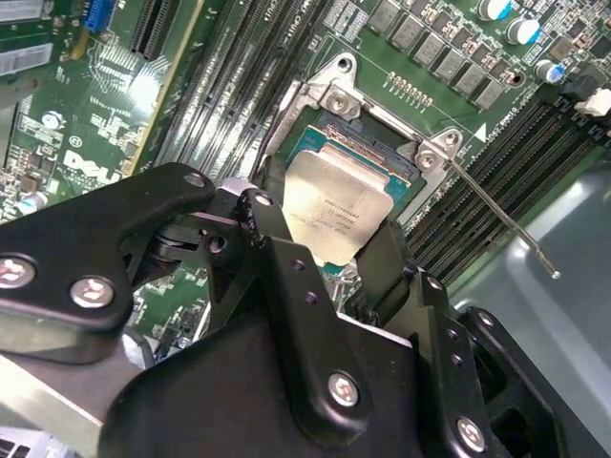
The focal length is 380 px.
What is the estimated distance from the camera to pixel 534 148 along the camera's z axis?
16.3 centimetres

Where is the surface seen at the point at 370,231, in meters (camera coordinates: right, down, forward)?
(0.026, 0.002, 0.150)

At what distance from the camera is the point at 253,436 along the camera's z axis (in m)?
0.056

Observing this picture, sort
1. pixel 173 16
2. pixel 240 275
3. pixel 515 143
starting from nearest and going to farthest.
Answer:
pixel 240 275, pixel 173 16, pixel 515 143

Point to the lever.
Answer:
[501,215]

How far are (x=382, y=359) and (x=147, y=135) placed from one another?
10.5 cm

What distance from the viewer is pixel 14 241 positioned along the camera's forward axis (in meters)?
0.061

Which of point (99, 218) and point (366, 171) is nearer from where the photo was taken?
point (99, 218)

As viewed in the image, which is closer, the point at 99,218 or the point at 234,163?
the point at 99,218

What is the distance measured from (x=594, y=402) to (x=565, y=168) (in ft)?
0.316

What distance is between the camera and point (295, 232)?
5.90 inches

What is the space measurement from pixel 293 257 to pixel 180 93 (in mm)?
94

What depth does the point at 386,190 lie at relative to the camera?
14.4 centimetres

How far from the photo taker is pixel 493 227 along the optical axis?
0.609 ft

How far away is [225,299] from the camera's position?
0.100 meters

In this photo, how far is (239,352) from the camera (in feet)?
0.221

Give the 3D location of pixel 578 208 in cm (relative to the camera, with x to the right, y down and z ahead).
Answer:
(12.7, -0.9, 17.3)

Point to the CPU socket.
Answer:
(368,144)

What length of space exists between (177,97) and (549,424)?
0.151m
